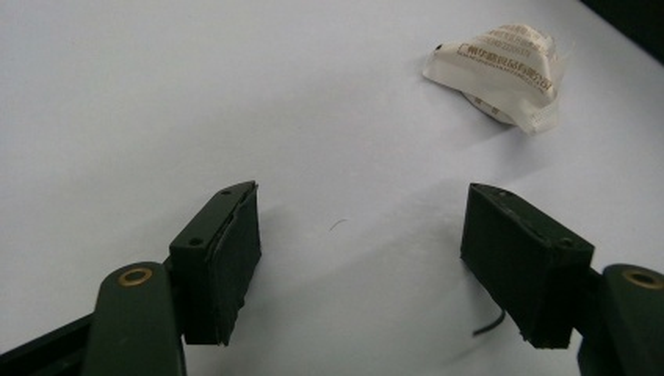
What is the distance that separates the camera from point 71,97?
129mm

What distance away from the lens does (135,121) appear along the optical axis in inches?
4.90

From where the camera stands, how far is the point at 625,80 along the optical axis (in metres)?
0.13

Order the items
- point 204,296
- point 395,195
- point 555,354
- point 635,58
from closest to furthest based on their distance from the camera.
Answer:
point 204,296, point 555,354, point 395,195, point 635,58

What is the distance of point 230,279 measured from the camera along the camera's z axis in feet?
0.23

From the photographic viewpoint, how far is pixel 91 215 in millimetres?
110

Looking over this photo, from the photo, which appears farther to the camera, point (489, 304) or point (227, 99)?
point (227, 99)

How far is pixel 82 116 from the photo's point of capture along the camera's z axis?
12.5 centimetres

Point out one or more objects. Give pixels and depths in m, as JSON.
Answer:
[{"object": "white packet", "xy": [503, 74], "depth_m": 0.111}]

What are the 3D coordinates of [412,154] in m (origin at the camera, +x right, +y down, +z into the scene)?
(0.029, -0.012, 0.119)

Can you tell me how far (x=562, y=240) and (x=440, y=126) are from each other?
68mm

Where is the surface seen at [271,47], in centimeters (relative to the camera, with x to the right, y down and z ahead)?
(-2.4, -5.7, 13.8)

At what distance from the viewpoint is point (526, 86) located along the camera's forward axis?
0.11m

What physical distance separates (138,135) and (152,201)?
28mm

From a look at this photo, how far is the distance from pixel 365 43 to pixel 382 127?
41mm

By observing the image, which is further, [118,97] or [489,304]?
[118,97]

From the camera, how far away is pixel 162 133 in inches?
4.82

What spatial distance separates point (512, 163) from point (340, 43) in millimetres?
81
